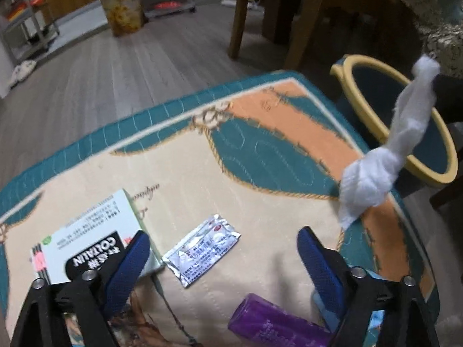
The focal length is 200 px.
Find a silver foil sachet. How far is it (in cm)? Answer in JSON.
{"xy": [203, 255], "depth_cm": 14.1}
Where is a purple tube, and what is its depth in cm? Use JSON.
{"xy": [277, 326], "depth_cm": 10.0}
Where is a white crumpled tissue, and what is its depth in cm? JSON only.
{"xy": [387, 150], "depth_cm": 12.4}
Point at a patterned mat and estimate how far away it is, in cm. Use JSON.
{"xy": [257, 137], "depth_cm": 20.0}
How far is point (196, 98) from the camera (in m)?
0.222
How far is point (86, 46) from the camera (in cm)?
83.9
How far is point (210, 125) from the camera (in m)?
0.205
